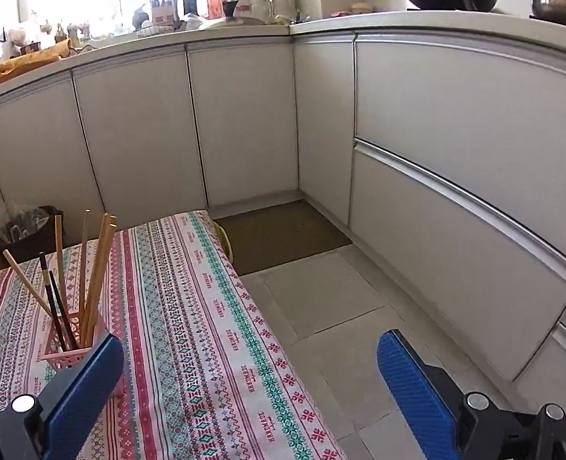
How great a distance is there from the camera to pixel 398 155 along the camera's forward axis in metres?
0.753

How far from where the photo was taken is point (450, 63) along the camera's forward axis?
51.1cm

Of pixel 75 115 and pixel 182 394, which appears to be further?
pixel 75 115

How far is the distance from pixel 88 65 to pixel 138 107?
24.0cm

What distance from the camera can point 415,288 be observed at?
81.1 cm

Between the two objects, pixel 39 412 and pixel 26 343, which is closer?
pixel 39 412

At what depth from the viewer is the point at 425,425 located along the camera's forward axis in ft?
0.239

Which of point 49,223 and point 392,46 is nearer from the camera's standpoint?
point 392,46

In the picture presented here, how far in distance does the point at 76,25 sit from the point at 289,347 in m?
1.696

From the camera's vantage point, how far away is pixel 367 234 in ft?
3.205

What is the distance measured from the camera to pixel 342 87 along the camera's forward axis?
0.879 metres

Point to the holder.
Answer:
(71, 346)

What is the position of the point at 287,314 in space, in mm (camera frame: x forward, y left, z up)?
(855, -15, -233)

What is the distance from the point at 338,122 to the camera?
961mm

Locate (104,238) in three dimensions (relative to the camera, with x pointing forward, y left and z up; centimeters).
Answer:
(30.0, 18.8, -0.7)

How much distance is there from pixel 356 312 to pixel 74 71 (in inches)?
45.54

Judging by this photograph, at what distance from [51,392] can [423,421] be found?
0.108 m

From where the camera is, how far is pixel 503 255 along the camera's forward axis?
51.8 centimetres
